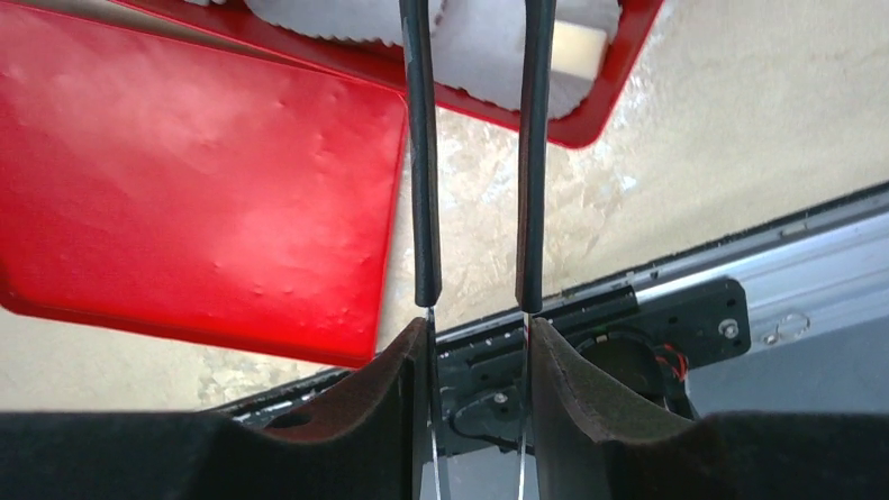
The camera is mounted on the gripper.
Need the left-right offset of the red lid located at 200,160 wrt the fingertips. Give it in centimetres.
left: 15.8 centimetres
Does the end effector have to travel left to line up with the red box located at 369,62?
yep
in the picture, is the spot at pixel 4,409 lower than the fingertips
yep
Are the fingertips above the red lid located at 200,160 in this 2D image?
nope
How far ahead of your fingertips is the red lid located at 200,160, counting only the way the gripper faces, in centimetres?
14.0 centimetres
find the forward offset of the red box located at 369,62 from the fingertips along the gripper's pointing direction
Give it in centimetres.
13.2 centimetres
